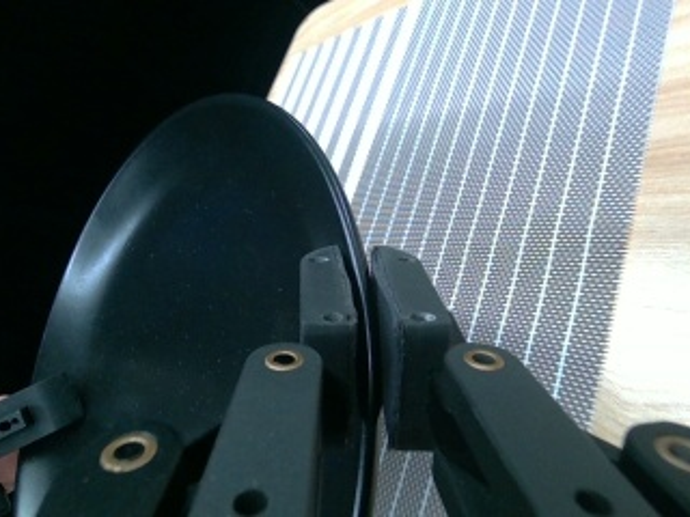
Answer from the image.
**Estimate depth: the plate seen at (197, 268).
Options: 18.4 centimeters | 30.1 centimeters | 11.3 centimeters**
18.4 centimeters

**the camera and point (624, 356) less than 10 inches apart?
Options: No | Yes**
Yes

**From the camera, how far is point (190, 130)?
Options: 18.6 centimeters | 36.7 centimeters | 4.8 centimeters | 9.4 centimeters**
18.6 centimeters

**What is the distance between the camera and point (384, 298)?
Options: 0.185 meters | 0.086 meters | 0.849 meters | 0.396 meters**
0.086 meters

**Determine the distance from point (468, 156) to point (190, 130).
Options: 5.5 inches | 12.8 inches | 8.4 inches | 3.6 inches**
5.5 inches

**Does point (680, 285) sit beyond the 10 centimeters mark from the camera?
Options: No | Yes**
Yes

